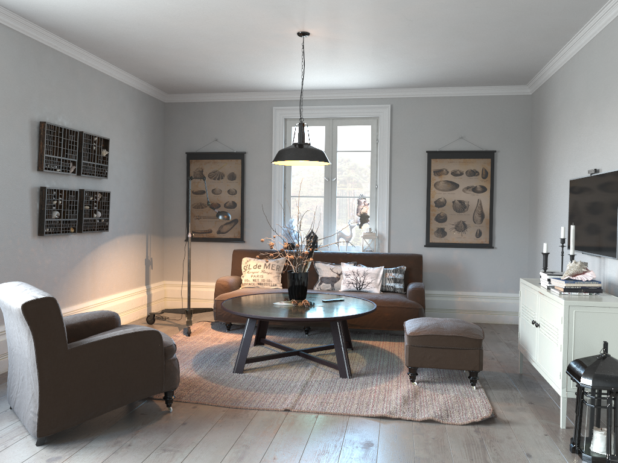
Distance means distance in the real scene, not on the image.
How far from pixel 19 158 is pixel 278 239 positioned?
3.14m

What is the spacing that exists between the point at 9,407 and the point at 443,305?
455 centimetres

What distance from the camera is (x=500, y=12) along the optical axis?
3912mm

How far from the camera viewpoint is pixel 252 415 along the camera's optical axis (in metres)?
3.29

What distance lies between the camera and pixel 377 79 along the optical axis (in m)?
5.89

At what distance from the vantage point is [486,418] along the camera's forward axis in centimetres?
318

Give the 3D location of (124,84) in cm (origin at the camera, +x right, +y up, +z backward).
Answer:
(-202, 157, -586)

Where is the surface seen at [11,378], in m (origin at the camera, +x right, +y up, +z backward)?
(-1.80, -0.91, -3.24)

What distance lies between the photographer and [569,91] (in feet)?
15.6

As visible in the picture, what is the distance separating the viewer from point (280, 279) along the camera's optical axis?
5.85 m

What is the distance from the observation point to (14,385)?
10.4ft

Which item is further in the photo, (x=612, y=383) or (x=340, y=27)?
(x=340, y=27)

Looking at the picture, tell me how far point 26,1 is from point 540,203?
503cm

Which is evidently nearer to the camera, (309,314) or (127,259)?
(309,314)

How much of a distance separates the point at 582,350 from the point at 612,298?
40 cm

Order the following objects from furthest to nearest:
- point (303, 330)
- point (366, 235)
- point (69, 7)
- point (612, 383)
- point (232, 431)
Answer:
point (366, 235)
point (303, 330)
point (69, 7)
point (232, 431)
point (612, 383)

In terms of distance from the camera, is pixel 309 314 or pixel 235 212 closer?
pixel 309 314

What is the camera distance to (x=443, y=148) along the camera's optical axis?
6.31m

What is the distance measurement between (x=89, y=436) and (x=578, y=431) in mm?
2625

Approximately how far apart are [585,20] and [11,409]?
190 inches

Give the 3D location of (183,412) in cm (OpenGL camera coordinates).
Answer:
(-78, -114, -331)

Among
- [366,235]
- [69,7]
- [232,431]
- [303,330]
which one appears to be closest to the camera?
[232,431]

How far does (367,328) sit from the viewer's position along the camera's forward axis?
16.9ft
